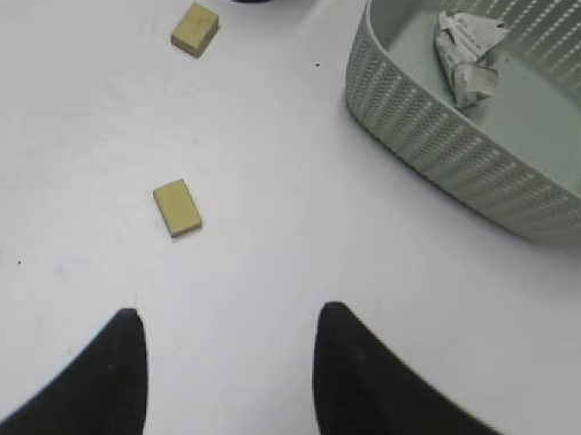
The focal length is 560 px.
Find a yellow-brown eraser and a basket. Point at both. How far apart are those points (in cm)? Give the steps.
Yellow-brown eraser: at (192, 36), depth ≈ 38.4 cm
Basket: at (555, 73), depth ≈ 40.8 cm
Offset in the image plane ≈ 25.9 cm
Depth offset = 40.8 - 38.4 = 2.4 cm
Total distance = √(offset in the image plane² + depth offset²) = √(25.9² + 2.4²) = 26.0 cm
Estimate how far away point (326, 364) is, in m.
0.110
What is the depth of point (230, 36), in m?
0.400
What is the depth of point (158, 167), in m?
0.366
